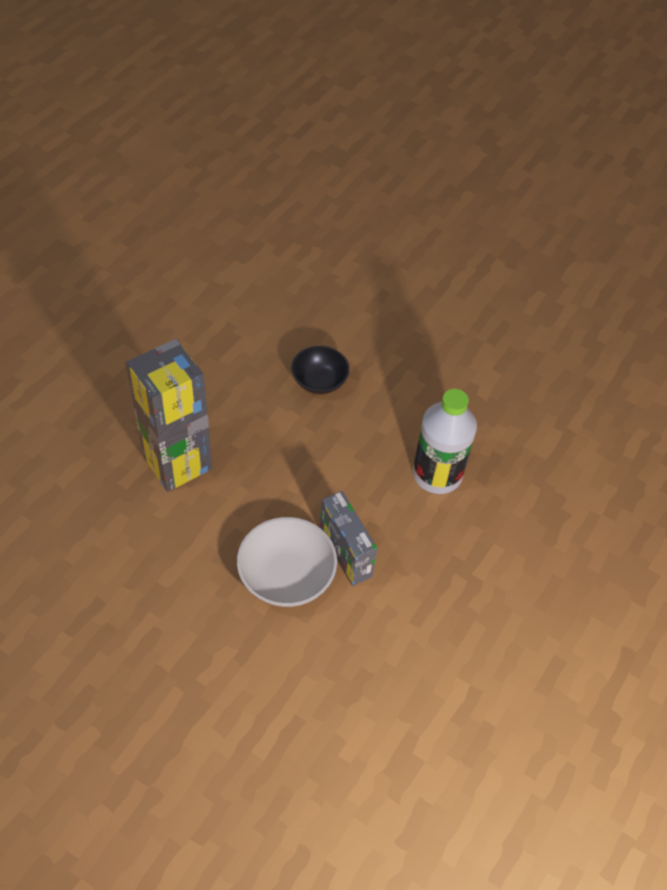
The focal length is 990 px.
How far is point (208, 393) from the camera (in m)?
1.345
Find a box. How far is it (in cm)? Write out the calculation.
Position in the image: (348, 538)
Edges: (324, 498), (370, 577)
Apparent size = √((370 - 324)² + (577 - 498)²) = 91 px
Actual size ≈ 11.1 cm
Depth = focal length · actual size / apparent size = 990 · 11.1 / 91 = 120.8 cm
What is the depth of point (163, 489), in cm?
125.3
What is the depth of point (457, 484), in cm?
127.0
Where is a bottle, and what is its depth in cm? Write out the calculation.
Position in the image: (445, 443)
Edges: (420, 434), (471, 447)
Apparent size = √((471 - 420)² + (447 - 434)²) = 53 px
Actual size ≈ 6.4 cm
Depth = focal length · actual size / apparent size = 990 · 6.4 / 53 = 119.5 cm
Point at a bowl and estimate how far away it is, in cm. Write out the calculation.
Position in the image: (320, 369)
Edges: (301, 350), (339, 388)
Apparent size = √((339 - 301)² + (388 - 350)²) = 54 px
Actual size ≈ 7.5 cm
Depth = focal length · actual size / apparent size = 990 · 7.5 / 54 = 137.5 cm
